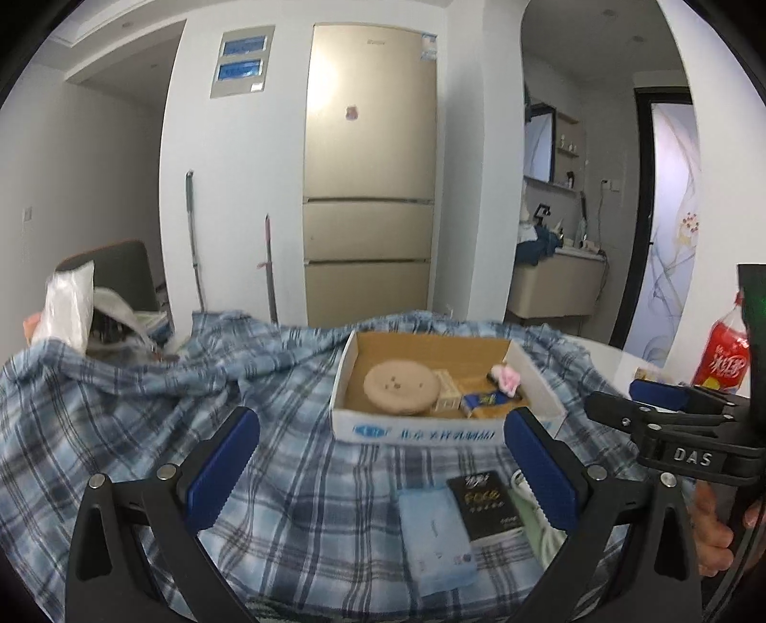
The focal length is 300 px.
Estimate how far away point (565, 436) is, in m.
0.274
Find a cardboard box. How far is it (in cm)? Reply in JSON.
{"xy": [467, 358], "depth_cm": 42.7}
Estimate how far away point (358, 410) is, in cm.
31.5
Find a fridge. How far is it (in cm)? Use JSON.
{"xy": [371, 104], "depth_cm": 90.7}
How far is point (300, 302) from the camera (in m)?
1.674
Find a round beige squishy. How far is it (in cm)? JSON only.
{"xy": [402, 388], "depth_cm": 30.1}
